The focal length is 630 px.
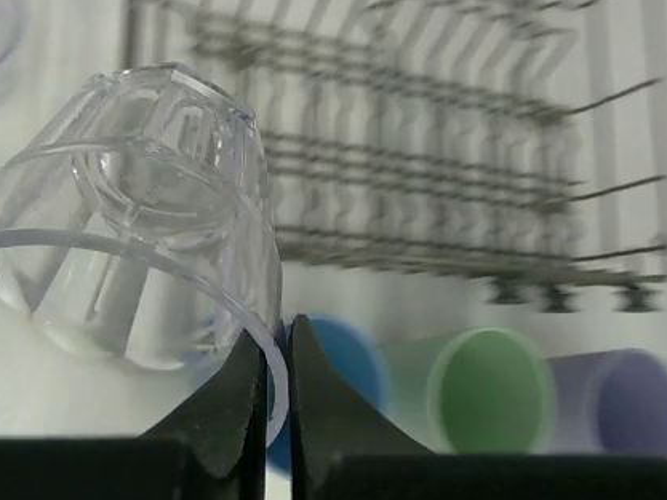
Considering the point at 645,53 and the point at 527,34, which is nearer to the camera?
the point at 527,34

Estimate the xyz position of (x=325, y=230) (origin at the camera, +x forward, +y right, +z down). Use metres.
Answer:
(0.478, -0.007, -0.015)

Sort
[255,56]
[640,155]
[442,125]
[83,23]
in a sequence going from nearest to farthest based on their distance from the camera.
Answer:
[83,23], [255,56], [442,125], [640,155]

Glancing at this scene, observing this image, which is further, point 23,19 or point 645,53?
point 645,53

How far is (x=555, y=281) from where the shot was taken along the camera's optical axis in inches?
20.70

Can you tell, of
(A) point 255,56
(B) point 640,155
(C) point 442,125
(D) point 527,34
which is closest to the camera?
(A) point 255,56

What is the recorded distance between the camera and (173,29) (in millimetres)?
450

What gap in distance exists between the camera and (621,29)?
662 mm

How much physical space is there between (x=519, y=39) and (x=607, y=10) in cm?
13.0

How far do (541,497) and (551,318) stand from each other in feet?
1.857

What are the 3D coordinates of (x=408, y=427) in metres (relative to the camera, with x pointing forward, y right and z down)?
(0.385, 0.045, 0.108)

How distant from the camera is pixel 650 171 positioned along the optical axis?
2.135 ft

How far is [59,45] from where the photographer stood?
0.416 meters

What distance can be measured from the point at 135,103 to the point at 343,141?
1.126 ft

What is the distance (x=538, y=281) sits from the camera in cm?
53.7

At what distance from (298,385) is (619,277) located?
45.2 centimetres

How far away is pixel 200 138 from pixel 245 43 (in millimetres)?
332

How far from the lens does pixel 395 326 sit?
500 millimetres

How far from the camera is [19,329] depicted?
0.152m

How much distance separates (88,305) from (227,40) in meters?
0.350

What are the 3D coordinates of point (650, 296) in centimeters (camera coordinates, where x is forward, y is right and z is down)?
(50.4, 24.4, 3.6)

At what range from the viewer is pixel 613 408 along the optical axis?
471mm

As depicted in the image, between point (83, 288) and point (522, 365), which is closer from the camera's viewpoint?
point (83, 288)
